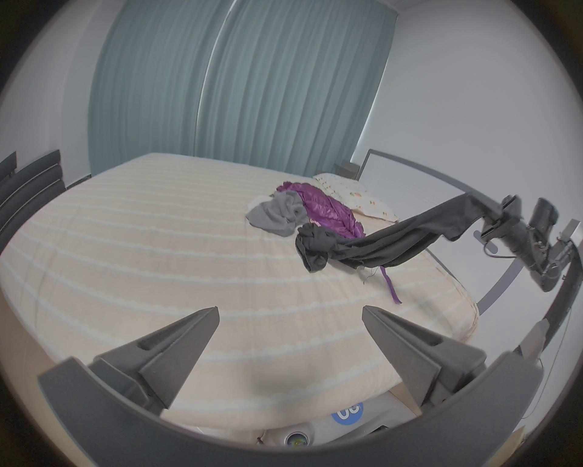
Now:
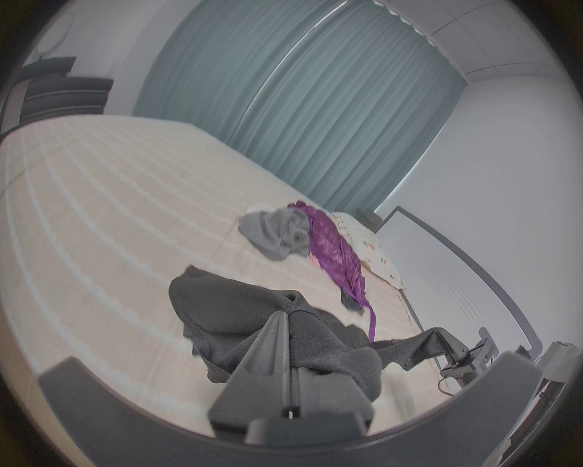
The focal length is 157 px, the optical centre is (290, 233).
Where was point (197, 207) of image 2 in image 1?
[212, 222]
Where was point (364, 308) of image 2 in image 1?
hidden
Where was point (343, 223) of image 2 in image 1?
[326, 182]
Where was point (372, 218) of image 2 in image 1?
[350, 167]
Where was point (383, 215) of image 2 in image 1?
[359, 162]
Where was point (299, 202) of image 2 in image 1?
[285, 183]
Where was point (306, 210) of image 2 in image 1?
[293, 188]
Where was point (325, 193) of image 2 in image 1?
[300, 160]
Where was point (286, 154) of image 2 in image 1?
[251, 140]
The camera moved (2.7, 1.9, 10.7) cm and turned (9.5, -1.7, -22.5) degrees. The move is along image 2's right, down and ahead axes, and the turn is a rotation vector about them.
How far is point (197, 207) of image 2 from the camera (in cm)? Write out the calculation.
Match in image 1: (212, 222)
Lens distortion: too large to triangulate
Estimated depth ≈ 37.5 cm
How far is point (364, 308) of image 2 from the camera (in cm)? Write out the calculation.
Match in image 1: hidden, so can't triangulate
Estimated depth ≈ 47.5 cm
